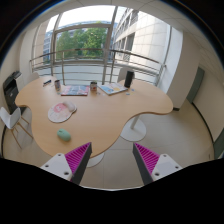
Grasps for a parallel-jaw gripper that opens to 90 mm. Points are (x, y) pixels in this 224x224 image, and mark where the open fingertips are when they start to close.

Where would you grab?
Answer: [[59, 139], [67, 130]]

